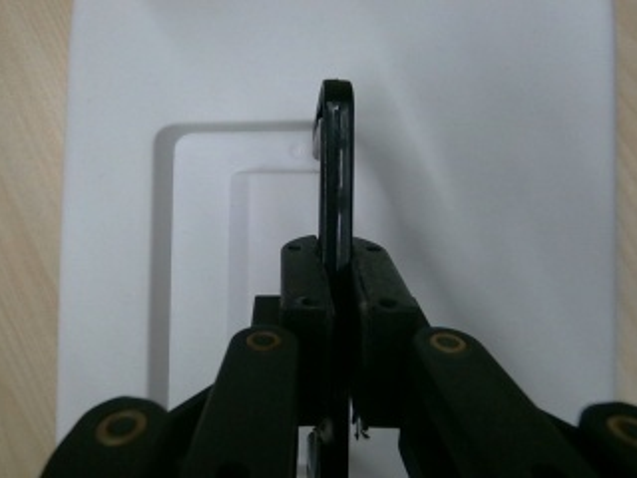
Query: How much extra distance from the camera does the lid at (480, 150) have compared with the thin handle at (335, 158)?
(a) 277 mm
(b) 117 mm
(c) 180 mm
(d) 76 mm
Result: d
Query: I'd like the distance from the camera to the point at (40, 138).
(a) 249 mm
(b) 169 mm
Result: b
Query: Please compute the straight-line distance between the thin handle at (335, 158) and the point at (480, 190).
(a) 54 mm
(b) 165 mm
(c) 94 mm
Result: c
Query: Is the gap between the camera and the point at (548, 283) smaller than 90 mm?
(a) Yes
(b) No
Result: b
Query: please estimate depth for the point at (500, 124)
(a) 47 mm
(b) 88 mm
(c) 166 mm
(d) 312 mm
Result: c
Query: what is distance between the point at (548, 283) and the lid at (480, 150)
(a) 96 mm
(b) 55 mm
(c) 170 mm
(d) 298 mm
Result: b
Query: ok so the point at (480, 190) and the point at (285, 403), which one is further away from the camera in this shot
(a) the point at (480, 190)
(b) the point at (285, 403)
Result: a
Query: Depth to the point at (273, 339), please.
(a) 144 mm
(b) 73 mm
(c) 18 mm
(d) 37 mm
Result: b
